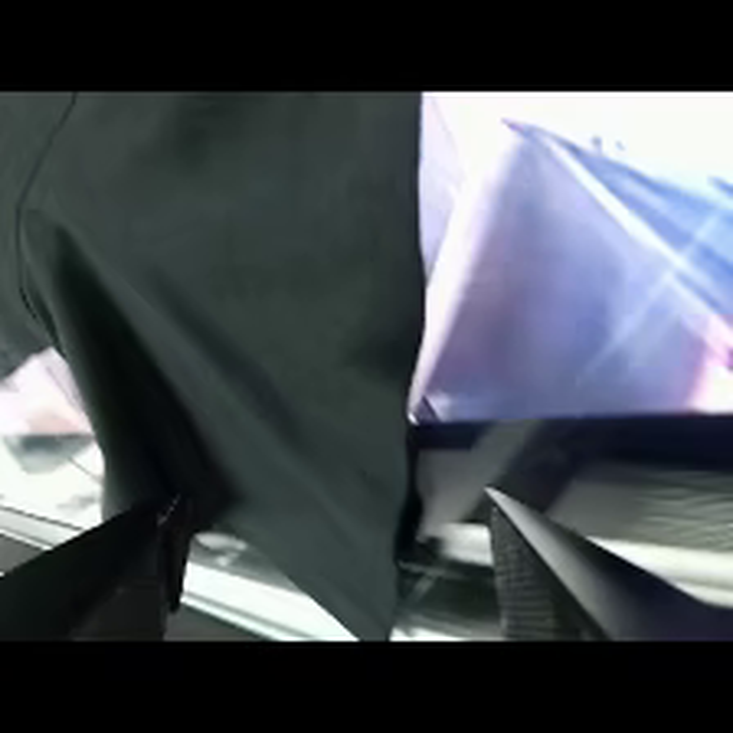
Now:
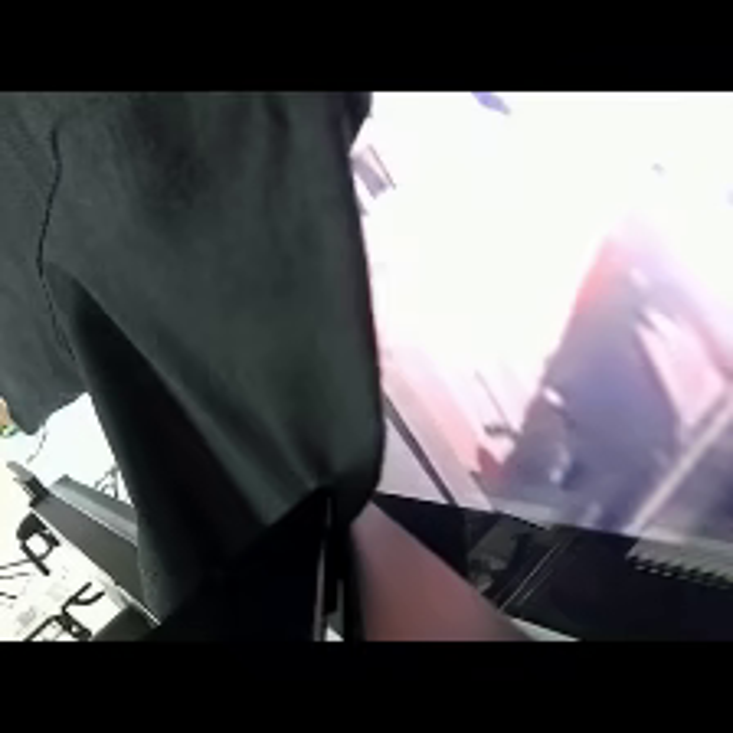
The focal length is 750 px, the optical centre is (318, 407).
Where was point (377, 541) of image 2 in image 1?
on the gripper
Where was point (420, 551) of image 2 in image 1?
on the gripper
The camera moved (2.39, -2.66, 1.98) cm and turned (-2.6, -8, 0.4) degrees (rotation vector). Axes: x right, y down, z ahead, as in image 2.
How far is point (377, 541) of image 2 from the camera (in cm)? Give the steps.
In image 1: it moves with the camera, so can't triangulate
Estimated depth ≈ 13.3 cm
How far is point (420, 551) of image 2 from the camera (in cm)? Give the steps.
In image 1: it moves with the camera, so can't triangulate
Estimated depth ≈ 12.9 cm
